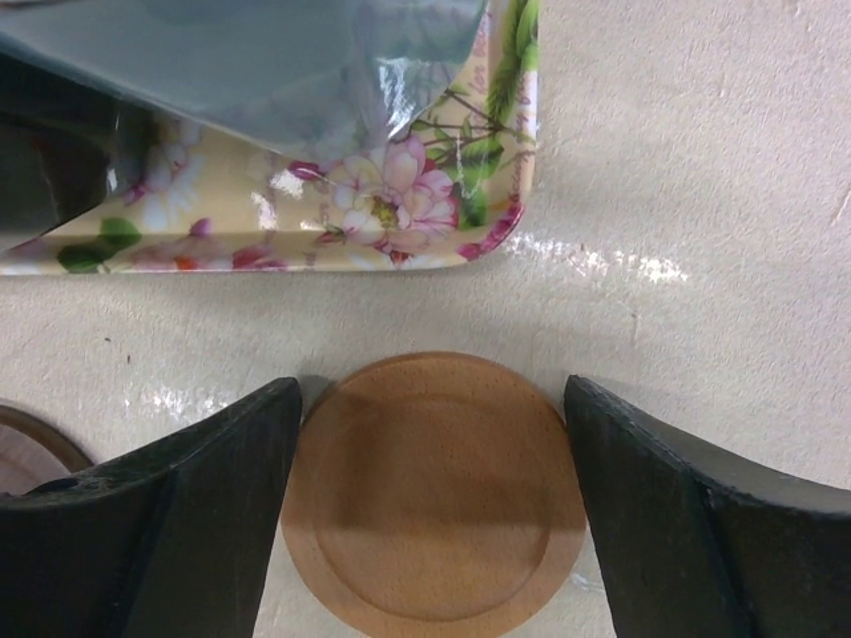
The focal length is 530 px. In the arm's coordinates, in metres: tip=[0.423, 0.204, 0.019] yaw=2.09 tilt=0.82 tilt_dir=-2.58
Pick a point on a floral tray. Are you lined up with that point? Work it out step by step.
Floral tray: at (432, 200)
Going straight down, the gripper lands at: (431, 390)
Error right in the image ≈ 0.000 m
Error up in the image ≈ 0.053 m
Image right, in the arm's axes = (cos(yaw), sin(yaw)) = (cos(2.09), sin(2.09)) = (-0.496, 0.868)
Image up, in the arm's axes = (-sin(yaw), cos(yaw)) = (-0.868, -0.496)
Move = error right * image right + error up * image up = 0.000 * (-0.496, 0.868) + 0.053 * (-0.868, -0.496) = (-0.046, -0.026) m
Target = tip + move = (0.423, 0.204) + (-0.046, -0.026) = (0.377, 0.178) m
Distance to move = sqrt((-0.046)^2 + (-0.026)^2) = 0.053 m
Lined up (within 0.02 m)? 0.053 >= 0.02, so no
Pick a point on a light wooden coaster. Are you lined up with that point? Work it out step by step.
Light wooden coaster: at (432, 517)
Going straight down, the gripper lands at: (431, 390)
Error right in the image ≈ 0.000 m
Error up in the image ≈ -0.036 m
Image right, in the arm's axes = (cos(yaw), sin(yaw)) = (cos(2.09), sin(2.09)) = (-0.496, 0.868)
Image up, in the arm's axes = (-sin(yaw), cos(yaw)) = (-0.868, -0.496)
Move = error right * image right + error up * image up = 0.000 * (-0.496, 0.868) + (-0.036) * (-0.868, -0.496) = (0.031, 0.018) m
Target = tip + move = (0.423, 0.204) + (0.031, 0.018) = (0.454, 0.222) m
Distance to move = sqrt(0.031^2 + 0.018^2) = 0.036 m
Lined up (within 0.02 m)? 0.036 >= 0.02, so no
